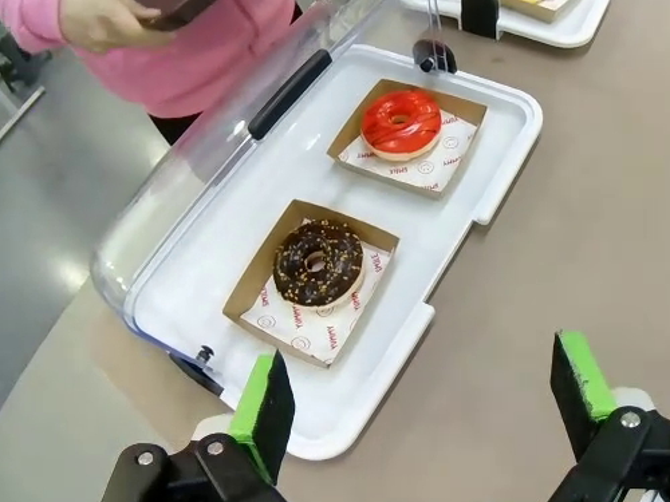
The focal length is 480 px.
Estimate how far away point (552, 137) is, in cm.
54.6
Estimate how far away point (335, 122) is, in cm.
59.0
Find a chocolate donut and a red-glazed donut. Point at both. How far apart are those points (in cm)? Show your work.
Chocolate donut: pixel (319, 257), depth ≈ 46.7 cm
Red-glazed donut: pixel (402, 123), depth ≈ 52.9 cm
Offset in the image plane ≈ 16.3 cm
Depth offset = 52.9 − 46.7 = 6.2 cm
Distance = √(offset in the image plane² + depth offset²) = √(16.3² + 6.2²) = 17.4 cm
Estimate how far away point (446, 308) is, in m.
0.455
